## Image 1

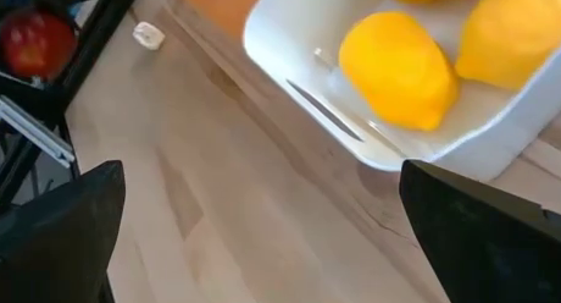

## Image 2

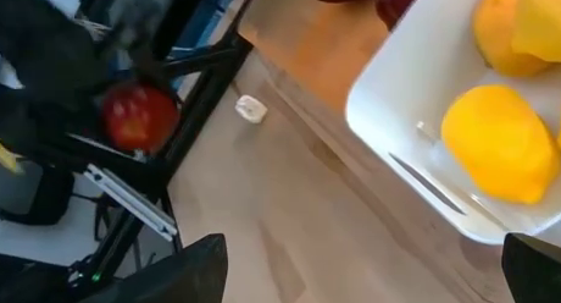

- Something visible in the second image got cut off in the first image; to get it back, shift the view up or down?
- Up.
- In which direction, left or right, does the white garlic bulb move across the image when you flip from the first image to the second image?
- Right.
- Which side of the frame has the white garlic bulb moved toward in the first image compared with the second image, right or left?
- Left.
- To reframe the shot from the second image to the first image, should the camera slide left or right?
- Right.
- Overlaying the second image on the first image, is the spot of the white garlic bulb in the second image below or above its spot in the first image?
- Below.
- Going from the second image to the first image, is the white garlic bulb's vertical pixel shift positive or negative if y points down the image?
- Negative.
